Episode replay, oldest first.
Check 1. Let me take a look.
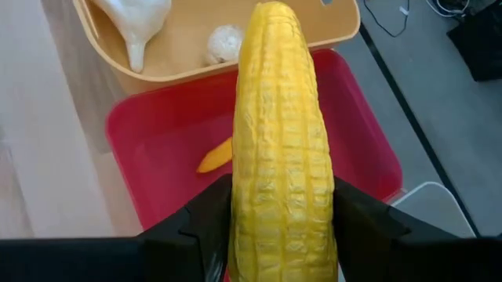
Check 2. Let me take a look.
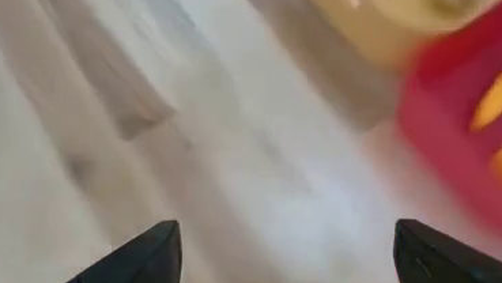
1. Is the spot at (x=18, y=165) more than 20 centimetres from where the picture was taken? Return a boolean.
true
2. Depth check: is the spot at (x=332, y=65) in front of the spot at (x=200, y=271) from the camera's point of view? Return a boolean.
false
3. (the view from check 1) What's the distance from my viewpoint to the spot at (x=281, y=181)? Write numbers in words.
eight centimetres
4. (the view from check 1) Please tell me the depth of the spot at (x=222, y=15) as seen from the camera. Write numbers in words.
twenty-six centimetres
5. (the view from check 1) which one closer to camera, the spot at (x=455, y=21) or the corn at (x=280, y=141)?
the corn at (x=280, y=141)
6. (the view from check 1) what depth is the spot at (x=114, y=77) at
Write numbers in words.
twenty-one centimetres
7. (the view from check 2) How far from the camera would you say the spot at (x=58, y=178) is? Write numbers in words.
thirty centimetres
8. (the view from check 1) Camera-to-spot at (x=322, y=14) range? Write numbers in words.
twenty-four centimetres
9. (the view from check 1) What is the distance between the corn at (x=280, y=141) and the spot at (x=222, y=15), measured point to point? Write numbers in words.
twenty-three centimetres
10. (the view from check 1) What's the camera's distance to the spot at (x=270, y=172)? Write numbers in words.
eight centimetres
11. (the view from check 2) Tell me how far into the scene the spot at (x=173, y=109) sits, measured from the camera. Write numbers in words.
thirty-one centimetres
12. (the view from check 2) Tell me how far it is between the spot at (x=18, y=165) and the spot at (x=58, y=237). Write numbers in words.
six centimetres
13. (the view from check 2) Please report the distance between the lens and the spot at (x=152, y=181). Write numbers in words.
twenty-nine centimetres
